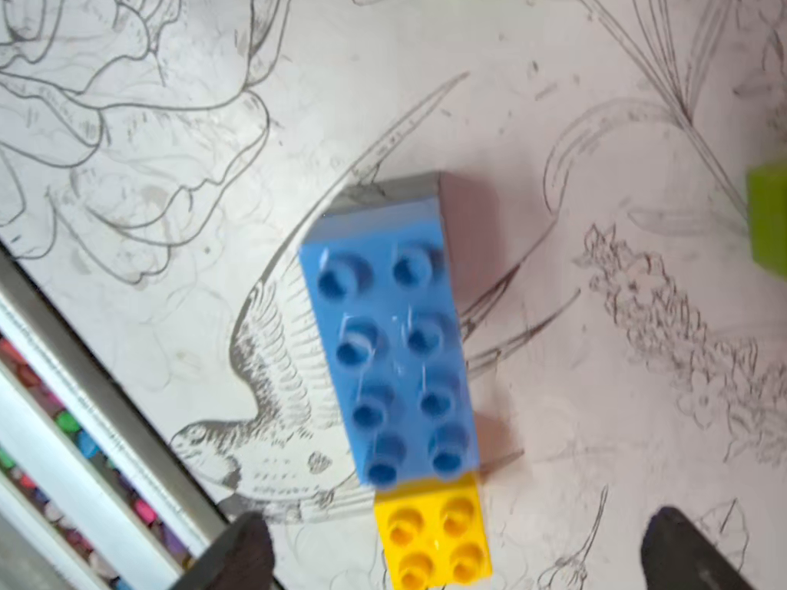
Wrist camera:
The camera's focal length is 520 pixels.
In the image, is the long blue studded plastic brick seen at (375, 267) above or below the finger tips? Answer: Above
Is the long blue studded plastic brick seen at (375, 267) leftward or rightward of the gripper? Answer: left
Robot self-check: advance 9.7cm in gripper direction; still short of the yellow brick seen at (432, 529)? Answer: No
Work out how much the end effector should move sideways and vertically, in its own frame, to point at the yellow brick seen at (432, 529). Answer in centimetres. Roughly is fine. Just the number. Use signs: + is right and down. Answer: (-1, 5)
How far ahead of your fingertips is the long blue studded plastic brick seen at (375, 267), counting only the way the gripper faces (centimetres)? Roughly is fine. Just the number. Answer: 4
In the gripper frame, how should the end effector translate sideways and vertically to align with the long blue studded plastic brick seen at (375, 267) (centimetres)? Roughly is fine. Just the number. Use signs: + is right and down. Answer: (-2, -3)
